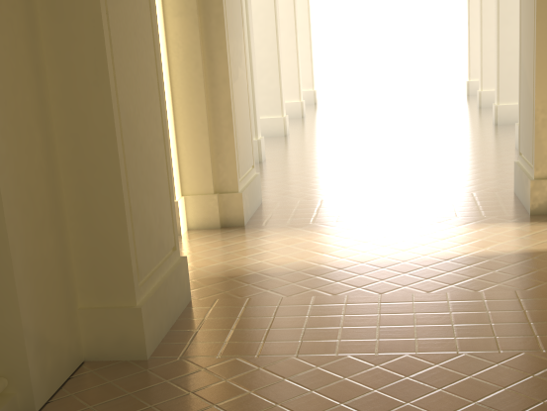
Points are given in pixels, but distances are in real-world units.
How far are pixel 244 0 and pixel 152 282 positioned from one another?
955 cm

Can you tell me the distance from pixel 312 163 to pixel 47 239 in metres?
9.74

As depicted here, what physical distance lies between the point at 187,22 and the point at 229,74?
30.9 inches

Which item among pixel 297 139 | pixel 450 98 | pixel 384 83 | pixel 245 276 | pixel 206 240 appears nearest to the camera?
pixel 245 276

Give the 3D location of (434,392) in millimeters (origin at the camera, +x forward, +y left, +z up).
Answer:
(5605, -1062, -1230)

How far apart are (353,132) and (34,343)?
14.5 metres

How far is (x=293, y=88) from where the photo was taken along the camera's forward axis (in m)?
23.4

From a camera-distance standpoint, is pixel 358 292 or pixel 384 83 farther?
pixel 384 83

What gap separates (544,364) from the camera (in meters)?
5.93

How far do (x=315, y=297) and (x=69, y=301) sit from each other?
2.35m

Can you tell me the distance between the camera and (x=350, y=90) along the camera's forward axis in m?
31.7

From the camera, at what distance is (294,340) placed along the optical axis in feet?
22.2

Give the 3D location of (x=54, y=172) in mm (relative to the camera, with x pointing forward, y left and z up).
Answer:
(6299, 1570, 229)

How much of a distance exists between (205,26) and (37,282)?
214 inches

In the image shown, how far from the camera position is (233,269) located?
8943mm

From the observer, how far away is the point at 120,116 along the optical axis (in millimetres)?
6419

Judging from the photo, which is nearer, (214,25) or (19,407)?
(19,407)

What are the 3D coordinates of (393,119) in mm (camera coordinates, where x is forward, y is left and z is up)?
(21602, -2962, 2110)

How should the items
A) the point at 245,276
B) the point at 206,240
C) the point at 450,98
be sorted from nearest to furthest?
the point at 245,276 → the point at 206,240 → the point at 450,98

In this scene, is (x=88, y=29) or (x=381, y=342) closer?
(x=88, y=29)

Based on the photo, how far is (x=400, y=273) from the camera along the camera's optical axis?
27.5ft

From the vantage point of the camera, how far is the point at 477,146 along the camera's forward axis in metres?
16.2

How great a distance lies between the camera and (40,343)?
19.2 feet
